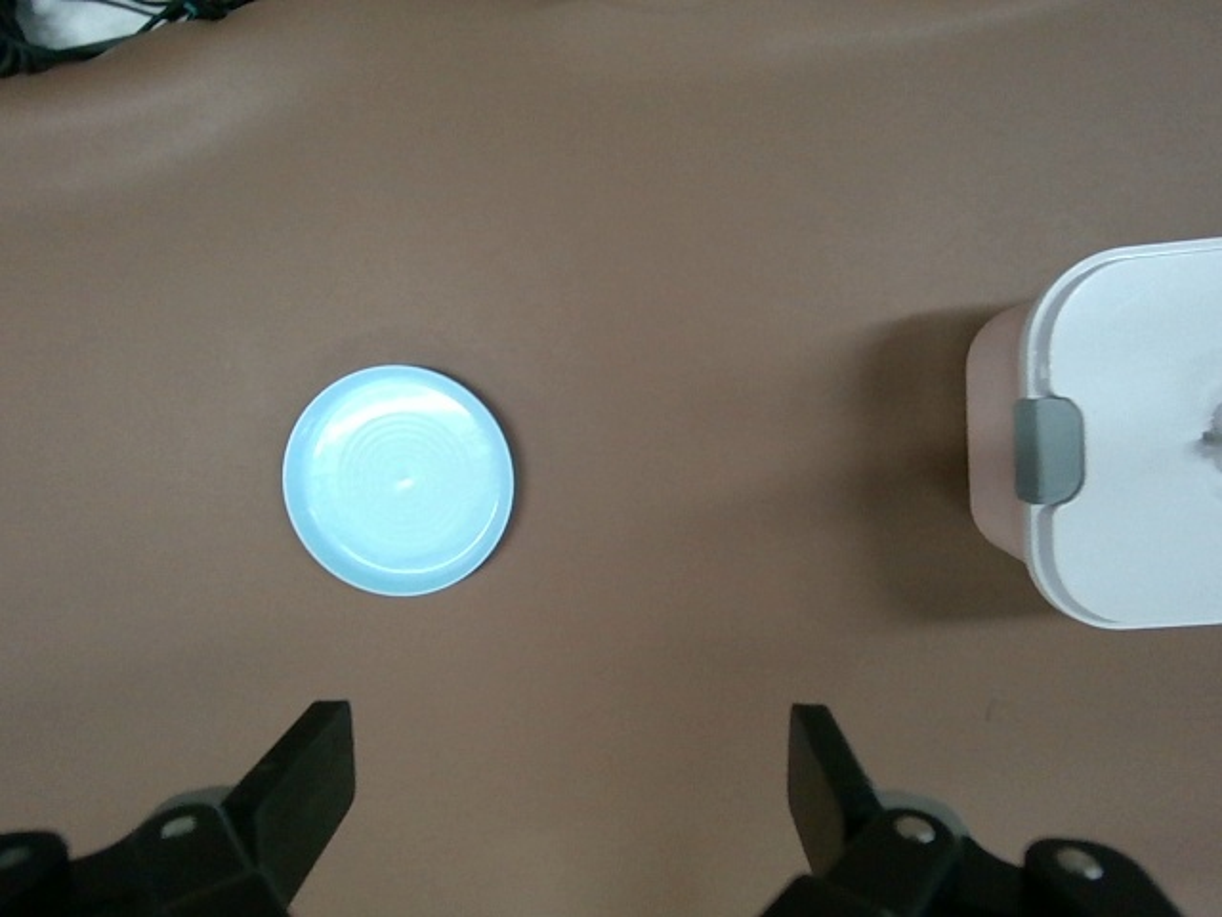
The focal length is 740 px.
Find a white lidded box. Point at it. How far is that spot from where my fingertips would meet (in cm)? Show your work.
Where the fingertips would meet: at (570, 746), depth ≈ 16.4 cm
White lidded box: at (1127, 461), depth ≈ 44.9 cm
Ahead = object depth - fingertip depth = 44.9 - 16.4 = 28.5 cm
Right of the fingertips ≈ 32.3 cm
Down from the fingertips ≈ -6.5 cm
Total distance = sqrt(ahead^2 + right^2 + down^2) = sqrt(28.5^2 + 32.3^2 + (-6.5)^2) = 43.6 cm
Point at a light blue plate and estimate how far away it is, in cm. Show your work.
Position in the image: (398, 480)
Opposite edges: (283, 480), (514, 480)
Size in the image = 514 - 283 = 231 px
Actual size ≈ 18.8 cm
Depth = focal length * actual size / size in the image = 740 * 18.8 / 231 = 60.2 cm
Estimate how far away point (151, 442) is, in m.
0.609
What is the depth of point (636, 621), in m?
0.622
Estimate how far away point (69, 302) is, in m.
0.598
